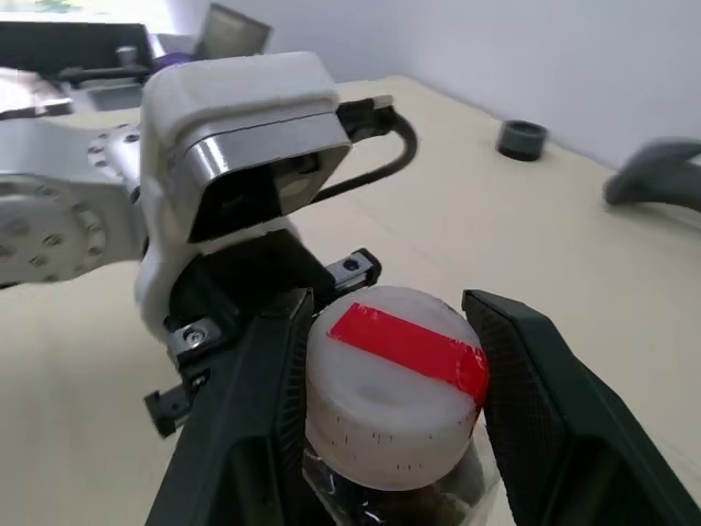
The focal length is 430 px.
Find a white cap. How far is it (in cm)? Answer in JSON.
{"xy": [388, 426], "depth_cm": 7.6}
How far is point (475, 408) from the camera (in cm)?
8.0
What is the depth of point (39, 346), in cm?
28.0
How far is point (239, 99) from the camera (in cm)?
10.0
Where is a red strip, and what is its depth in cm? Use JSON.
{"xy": [392, 339], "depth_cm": 8.5}
